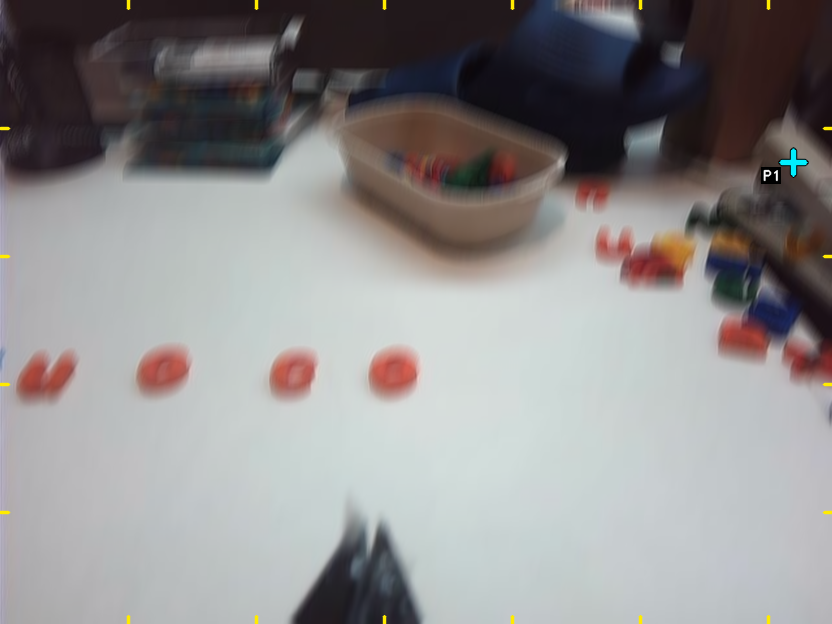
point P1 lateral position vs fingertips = 233 millimetres right
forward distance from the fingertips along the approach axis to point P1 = 306 millimetres
